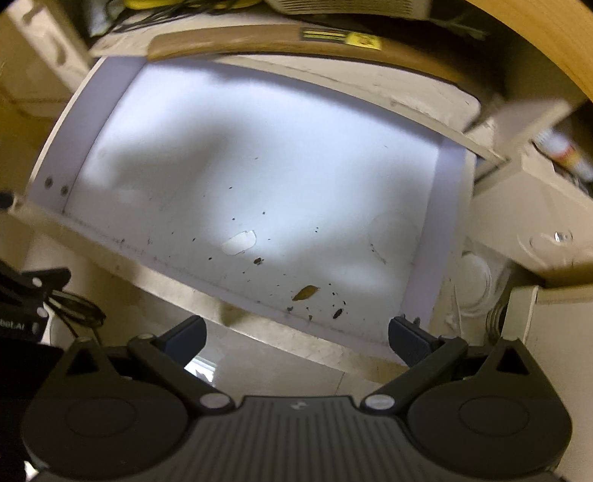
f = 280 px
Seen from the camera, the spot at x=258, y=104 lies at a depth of 10.7 in.
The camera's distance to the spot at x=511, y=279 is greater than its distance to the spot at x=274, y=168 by 3.6 in.
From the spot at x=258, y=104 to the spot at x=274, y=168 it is 3.2 in.
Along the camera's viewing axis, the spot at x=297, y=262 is 9.7 in out.
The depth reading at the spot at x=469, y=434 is 1.5 in.
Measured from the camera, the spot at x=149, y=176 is 10.1 in away.
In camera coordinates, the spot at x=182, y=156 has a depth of 10.3 in.
